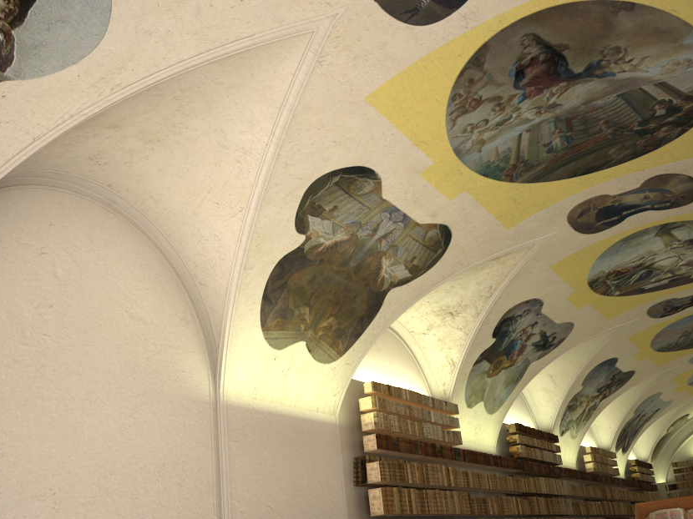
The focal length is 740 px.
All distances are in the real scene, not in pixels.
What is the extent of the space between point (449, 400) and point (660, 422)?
22603 millimetres

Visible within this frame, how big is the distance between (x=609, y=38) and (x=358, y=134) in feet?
11.2

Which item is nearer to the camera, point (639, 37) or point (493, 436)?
point (639, 37)

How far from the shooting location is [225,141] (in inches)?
376

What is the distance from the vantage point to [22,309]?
8.42 m

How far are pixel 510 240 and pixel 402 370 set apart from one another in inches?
158

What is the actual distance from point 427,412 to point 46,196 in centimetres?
900

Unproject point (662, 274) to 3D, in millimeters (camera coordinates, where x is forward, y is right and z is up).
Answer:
(18036, 7767, -380)

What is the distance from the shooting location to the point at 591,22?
9.11m

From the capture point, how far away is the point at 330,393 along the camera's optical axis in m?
13.1

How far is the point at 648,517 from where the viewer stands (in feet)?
30.8

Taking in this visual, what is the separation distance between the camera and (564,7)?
29.0 feet

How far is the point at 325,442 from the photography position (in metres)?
12.7

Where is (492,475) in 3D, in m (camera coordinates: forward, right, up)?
(17.33, 3.47, -5.14)

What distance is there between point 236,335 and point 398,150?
3.60 m

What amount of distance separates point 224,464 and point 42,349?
3.15 meters

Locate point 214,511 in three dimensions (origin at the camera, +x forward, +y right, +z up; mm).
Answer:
(10024, -1813, -3459)

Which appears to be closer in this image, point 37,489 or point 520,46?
point 37,489

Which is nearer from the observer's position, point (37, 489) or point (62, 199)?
point (37, 489)

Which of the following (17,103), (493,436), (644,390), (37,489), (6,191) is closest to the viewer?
(17,103)

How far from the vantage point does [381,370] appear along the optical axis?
15.5 metres

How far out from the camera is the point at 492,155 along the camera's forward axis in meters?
11.6

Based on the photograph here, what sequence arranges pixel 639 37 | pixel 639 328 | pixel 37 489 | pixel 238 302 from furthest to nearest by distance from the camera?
pixel 639 328, pixel 238 302, pixel 639 37, pixel 37 489
